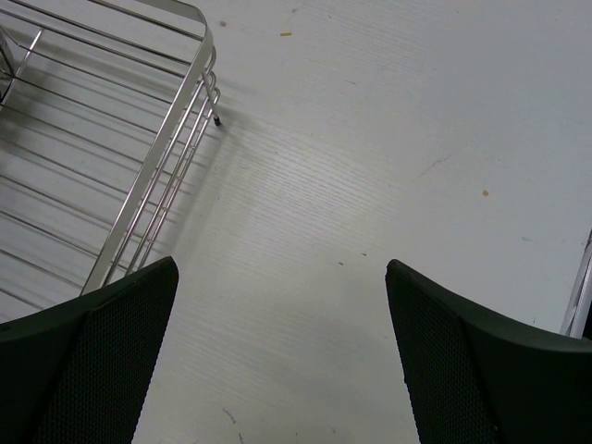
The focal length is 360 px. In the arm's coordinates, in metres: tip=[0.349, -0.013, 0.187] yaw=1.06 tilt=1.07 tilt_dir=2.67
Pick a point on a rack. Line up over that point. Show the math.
Rack: pixel (109, 101)
Spot straight below the gripper: (301, 282)
Error right in the image ≈ -0.195 m
Error up in the image ≈ 0.178 m
Image right, in the arm's axes = (cos(yaw), sin(yaw)) = (cos(1.06), sin(1.06)) = (0.489, 0.872)
Image up, in the arm's axes = (-sin(yaw), cos(yaw)) = (-0.872, 0.489)
Move = error right × image right + error up × image up = -0.195 × (0.489, 0.872) + 0.178 × (-0.872, 0.489) = (-0.251, -0.083) m
New position = tip + move = (0.349, -0.013) + (-0.251, -0.083) = (0.098, -0.096) m
Distance to move = √((-0.251)² + (-0.083)²) = 0.264 m
Lined up to begin with (within 0.02 m)? 0.264 ≥ 0.02, so no
